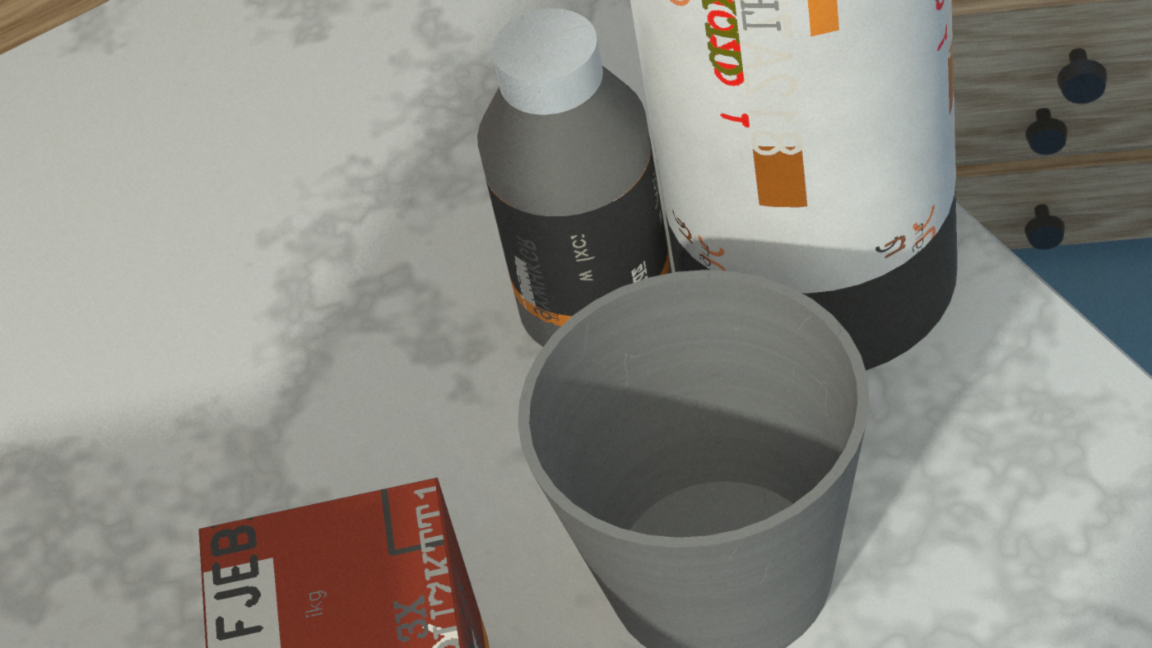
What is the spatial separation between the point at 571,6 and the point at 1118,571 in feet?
0.989

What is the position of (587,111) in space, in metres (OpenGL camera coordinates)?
(0.003, 0.060, -0.650)

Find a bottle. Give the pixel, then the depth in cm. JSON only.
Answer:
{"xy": [568, 171], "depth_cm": 65.4}

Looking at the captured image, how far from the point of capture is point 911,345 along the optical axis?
697 millimetres

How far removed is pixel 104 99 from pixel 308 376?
163 millimetres

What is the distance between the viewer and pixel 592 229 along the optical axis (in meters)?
0.669

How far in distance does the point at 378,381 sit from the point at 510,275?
5.5 centimetres

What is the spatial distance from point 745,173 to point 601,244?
0.200 ft

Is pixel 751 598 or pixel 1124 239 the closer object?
pixel 751 598

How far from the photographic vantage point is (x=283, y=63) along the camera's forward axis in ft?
2.701

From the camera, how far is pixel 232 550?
58.6cm

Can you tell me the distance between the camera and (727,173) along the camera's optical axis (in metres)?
0.636

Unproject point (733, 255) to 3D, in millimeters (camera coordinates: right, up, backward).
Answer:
(46, 20, -662)

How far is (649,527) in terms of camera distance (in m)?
0.663

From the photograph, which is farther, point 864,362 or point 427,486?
point 864,362

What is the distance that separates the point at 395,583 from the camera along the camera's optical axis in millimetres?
572

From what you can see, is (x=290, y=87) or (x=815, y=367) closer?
(x=815, y=367)

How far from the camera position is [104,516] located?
700 mm
